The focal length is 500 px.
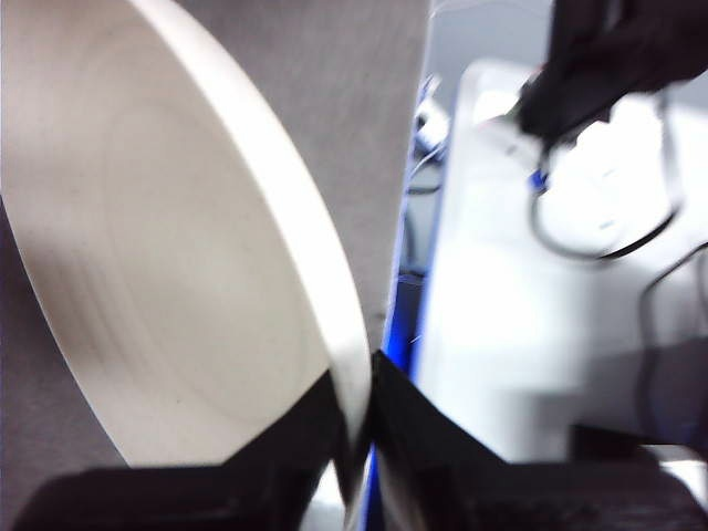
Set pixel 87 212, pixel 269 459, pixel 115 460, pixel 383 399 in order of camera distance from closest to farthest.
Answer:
pixel 269 459 < pixel 383 399 < pixel 87 212 < pixel 115 460

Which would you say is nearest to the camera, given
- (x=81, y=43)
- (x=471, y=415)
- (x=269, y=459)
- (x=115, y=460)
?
(x=269, y=459)

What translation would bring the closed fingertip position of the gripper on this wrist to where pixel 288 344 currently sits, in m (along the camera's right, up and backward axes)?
(-0.022, 0.008, -0.017)

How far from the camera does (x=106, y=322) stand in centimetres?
20.8

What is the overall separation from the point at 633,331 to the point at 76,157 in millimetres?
415

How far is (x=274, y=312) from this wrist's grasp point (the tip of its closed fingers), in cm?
3.4

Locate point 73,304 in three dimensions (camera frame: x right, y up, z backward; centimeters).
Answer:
(-12.3, -1.6, -21.6)

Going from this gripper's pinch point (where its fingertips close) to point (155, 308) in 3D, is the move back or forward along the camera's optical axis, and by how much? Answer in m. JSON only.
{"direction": "forward", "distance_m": 0.057}

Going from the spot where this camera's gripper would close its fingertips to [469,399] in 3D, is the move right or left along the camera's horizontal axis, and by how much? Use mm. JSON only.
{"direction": "right", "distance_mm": 82}

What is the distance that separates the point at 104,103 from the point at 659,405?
0.438m

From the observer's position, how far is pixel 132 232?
168 millimetres

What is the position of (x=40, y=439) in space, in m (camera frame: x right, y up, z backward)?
(-0.218, -0.117, -0.341)

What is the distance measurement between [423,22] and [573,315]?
28.8cm

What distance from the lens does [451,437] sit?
3.39 inches

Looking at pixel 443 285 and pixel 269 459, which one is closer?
pixel 269 459

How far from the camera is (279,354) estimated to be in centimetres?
14.4

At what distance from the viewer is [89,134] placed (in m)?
0.156

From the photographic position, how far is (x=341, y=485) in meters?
0.097

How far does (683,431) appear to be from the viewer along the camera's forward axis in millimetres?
403

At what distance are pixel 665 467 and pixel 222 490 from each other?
0.991 ft

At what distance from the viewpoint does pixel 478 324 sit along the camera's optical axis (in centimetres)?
40.1

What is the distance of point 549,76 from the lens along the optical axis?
38.0 cm

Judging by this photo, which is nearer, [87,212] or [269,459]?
[269,459]

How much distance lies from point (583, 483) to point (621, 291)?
0.418 m

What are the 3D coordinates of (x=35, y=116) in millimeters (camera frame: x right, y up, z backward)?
(-106, 49, -164)

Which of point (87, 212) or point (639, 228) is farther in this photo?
point (639, 228)

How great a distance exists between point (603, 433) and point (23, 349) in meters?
0.430
